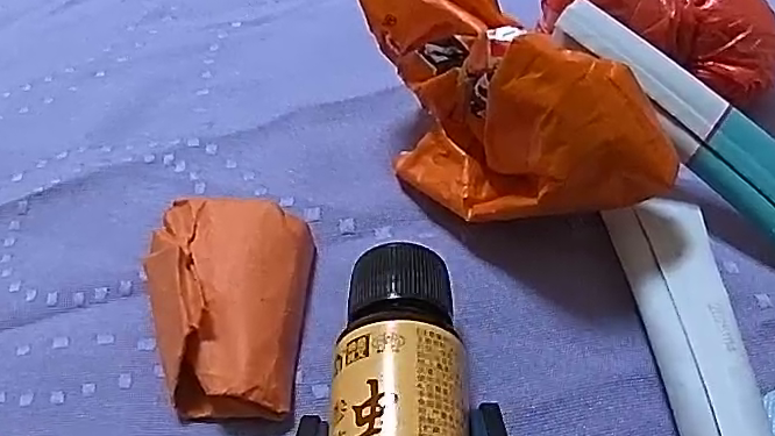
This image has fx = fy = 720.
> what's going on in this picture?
a small bottle with a dark cap sits between the gripper's jaws on a patterned cloth, with crumpled orange wrappers, a red plastic bag and some long white and teal items around it.
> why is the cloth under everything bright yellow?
it isn't yellow, the cloth is a light purple with small pale squares on it.
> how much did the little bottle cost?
can't tell from the photo
> Could you tell me the width of the folded orange wrapper located at <232, 312>? Give it in centimetres. Roughly is fine. Just the number.
3
